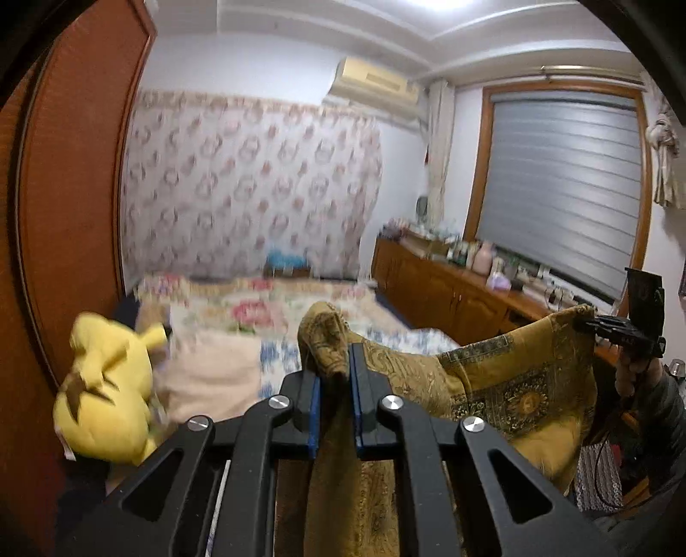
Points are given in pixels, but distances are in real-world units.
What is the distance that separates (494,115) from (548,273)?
1399 millimetres

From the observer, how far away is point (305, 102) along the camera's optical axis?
180.4 centimetres

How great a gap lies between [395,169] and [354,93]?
2.815ft

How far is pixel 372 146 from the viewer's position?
2.162m

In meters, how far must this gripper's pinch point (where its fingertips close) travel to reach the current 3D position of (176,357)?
0.442

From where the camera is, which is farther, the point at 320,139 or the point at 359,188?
the point at 359,188

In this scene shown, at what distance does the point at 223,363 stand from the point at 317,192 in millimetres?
1997

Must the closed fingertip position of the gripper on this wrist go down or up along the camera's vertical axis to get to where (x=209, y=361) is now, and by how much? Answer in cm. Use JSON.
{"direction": "down", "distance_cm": 9.8}

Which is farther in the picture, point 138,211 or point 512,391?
point 138,211

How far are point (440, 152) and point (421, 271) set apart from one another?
3.844 ft

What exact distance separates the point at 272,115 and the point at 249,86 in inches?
13.35

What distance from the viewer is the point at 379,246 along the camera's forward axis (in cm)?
254.2

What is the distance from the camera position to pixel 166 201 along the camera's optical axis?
172.2 cm

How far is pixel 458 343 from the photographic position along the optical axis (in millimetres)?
1630

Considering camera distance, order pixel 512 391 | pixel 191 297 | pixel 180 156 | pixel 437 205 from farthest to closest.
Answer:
pixel 437 205 → pixel 180 156 → pixel 191 297 → pixel 512 391

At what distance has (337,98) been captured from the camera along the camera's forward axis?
73.59 inches

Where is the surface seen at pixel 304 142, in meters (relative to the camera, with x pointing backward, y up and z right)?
(-1.965, 1.221, -0.258)

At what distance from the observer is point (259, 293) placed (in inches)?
57.13

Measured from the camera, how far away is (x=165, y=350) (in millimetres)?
783

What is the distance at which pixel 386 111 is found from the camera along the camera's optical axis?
6.711 ft

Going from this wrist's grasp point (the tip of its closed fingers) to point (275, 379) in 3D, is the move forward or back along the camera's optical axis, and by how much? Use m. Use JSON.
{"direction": "forward", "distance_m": 0.345}

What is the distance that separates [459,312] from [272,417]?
70.21 inches

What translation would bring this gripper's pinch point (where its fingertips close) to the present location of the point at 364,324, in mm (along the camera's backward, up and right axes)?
(-1212, -154, 149)

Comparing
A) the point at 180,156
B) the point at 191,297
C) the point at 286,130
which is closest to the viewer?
the point at 191,297

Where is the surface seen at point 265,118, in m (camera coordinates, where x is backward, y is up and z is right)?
(-1.763, 1.361, -0.559)

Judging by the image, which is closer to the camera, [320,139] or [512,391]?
[512,391]

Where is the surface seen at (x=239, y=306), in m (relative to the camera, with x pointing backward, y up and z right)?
(-1.292, -0.092, -0.489)
